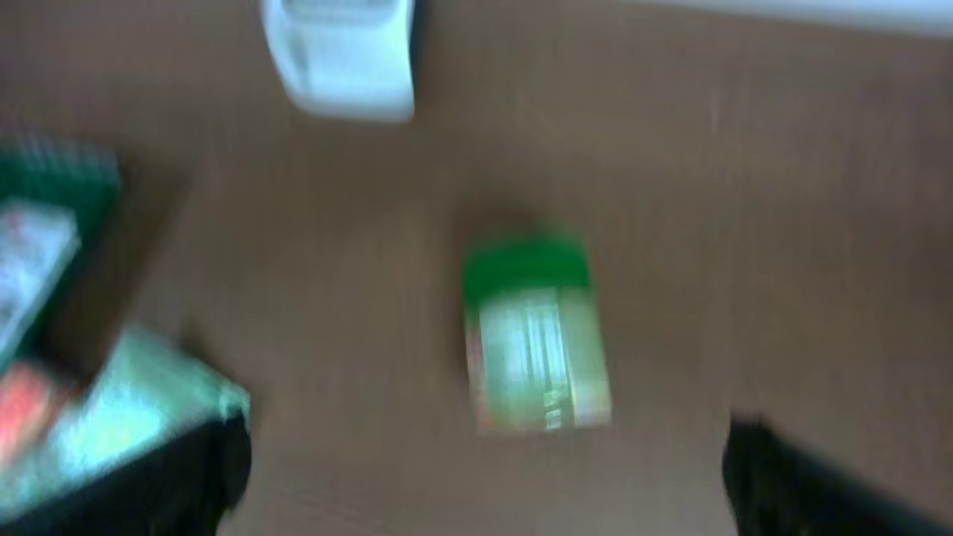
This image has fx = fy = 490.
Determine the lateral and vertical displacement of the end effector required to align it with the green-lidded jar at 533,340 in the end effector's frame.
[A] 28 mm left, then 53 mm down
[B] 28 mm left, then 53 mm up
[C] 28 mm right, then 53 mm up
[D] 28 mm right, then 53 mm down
[D]
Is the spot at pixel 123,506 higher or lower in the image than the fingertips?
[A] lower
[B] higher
[A]
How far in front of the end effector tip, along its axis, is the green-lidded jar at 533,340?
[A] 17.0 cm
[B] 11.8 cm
[B]
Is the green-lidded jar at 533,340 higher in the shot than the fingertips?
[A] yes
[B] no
[A]
